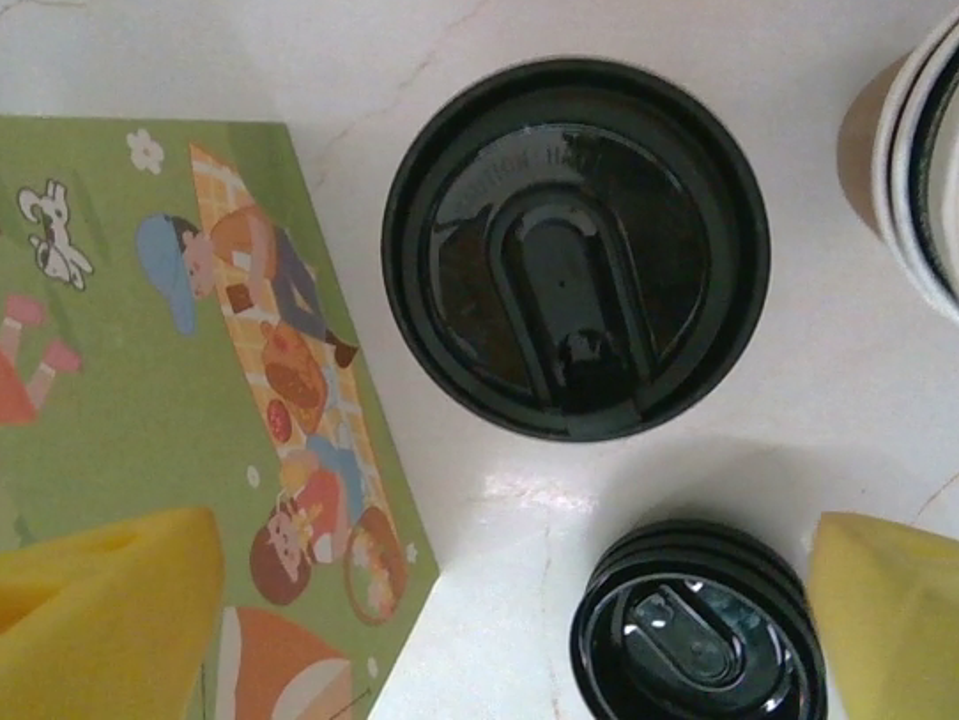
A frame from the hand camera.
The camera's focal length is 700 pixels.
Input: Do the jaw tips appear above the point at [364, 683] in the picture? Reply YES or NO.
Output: YES
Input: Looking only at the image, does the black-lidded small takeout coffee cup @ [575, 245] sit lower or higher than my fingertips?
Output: higher
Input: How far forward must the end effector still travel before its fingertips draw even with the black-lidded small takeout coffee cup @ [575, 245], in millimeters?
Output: 65
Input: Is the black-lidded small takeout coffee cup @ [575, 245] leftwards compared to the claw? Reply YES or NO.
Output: NO
